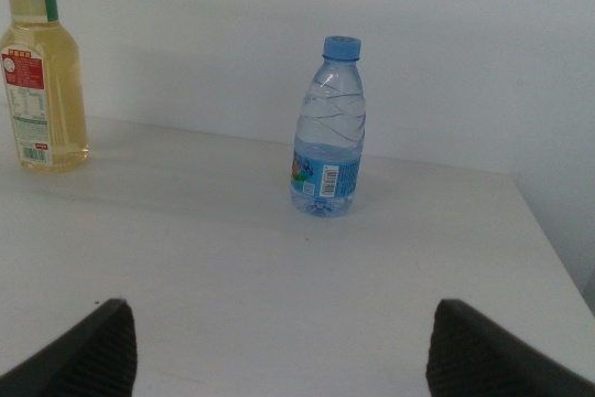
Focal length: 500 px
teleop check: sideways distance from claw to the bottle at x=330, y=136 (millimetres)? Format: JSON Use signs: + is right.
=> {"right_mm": 56}
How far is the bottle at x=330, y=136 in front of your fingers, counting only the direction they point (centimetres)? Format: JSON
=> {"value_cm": 34.6}
